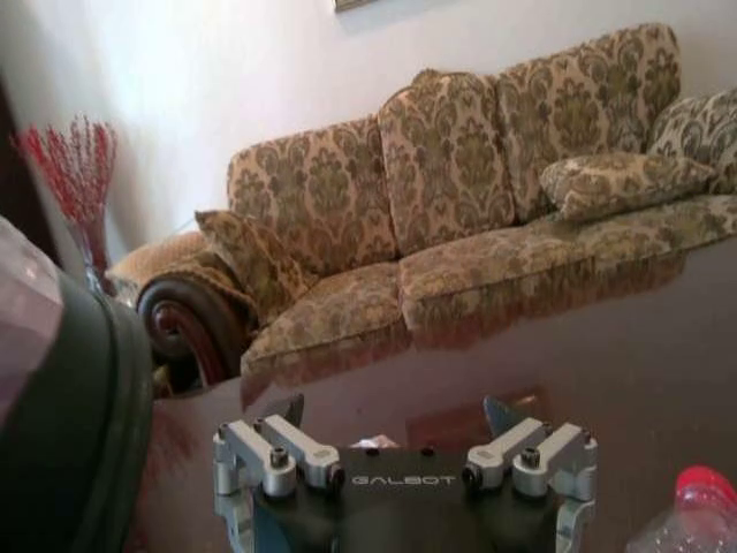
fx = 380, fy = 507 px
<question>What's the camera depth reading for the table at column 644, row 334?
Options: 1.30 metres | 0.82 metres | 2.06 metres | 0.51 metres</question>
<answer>0.51 metres</answer>
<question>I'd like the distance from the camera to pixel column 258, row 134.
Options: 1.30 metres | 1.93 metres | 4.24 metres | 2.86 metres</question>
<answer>1.93 metres</answer>
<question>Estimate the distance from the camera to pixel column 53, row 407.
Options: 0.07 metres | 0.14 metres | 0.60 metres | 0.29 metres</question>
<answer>0.14 metres</answer>
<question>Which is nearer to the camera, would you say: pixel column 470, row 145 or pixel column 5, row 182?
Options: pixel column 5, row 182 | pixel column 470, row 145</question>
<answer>pixel column 470, row 145</answer>
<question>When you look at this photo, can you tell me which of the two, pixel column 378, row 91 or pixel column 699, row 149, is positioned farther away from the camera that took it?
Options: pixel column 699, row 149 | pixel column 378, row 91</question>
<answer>pixel column 378, row 91</answer>
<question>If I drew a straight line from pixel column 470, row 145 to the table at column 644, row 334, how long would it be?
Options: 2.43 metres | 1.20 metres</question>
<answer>1.20 metres</answer>
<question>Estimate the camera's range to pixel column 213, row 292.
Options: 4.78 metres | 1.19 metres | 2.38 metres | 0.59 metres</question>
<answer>1.19 metres</answer>
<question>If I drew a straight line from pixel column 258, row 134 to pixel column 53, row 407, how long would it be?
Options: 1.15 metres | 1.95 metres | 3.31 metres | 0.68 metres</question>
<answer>1.95 metres</answer>
